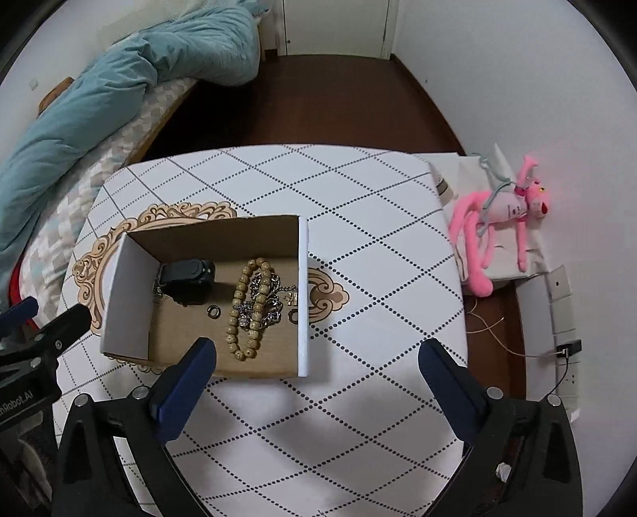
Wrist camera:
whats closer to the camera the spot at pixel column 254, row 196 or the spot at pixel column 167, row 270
The spot at pixel column 167, row 270.
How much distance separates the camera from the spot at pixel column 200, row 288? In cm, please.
Approximately 21.1 centimetres.
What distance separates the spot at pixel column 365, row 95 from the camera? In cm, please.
Approximately 115.9 centimetres.
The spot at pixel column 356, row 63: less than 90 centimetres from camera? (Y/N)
N.
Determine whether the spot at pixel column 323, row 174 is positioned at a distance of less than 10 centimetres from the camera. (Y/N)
N.
